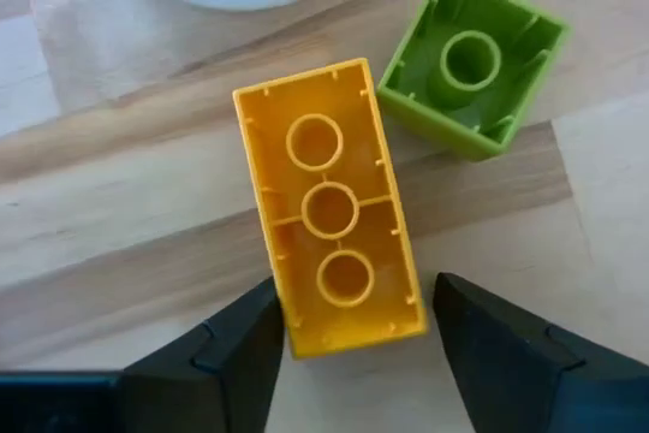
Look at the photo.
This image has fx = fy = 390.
- In this photo, which edge of the orange block near x=308, y=113 faces toward the green block near x=476, y=52: right or left?
- Right
- If the green block near x=476, y=52 were pushed sideways until it fit snugly against the orange block near x=308, y=113, which way would it travel in the photo, left or right?
- Left
